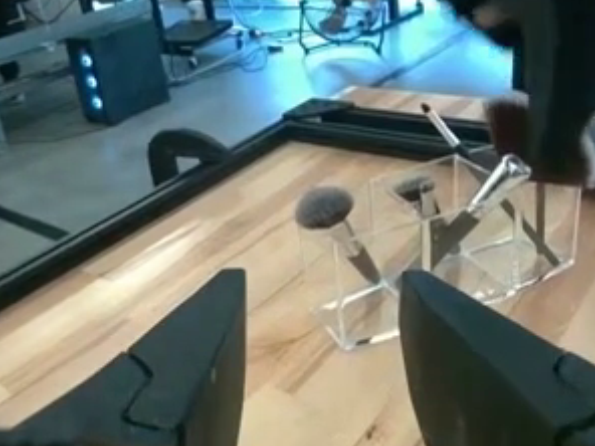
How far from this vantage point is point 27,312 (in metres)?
0.506

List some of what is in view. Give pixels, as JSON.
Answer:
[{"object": "clear holder", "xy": [445, 232]}]

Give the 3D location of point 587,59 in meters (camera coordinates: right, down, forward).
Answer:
(0.102, -0.058, 0.230)

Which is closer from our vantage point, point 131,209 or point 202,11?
point 131,209

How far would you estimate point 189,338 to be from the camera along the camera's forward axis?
7.9 centimetres

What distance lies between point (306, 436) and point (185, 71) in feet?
13.344

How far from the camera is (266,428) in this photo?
0.374 metres

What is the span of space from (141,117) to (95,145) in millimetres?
408

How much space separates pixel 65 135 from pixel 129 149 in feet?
1.812

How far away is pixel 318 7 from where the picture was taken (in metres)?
4.567

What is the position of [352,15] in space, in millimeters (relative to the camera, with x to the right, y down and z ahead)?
(377, -1440, 4462)

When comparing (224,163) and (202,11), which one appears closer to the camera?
(224,163)

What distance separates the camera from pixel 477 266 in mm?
459

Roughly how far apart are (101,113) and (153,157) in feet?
9.846

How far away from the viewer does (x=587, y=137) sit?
9.17 inches

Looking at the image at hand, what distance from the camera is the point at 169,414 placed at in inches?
2.42

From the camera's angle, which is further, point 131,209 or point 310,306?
point 131,209

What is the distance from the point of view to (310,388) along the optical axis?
1.304ft
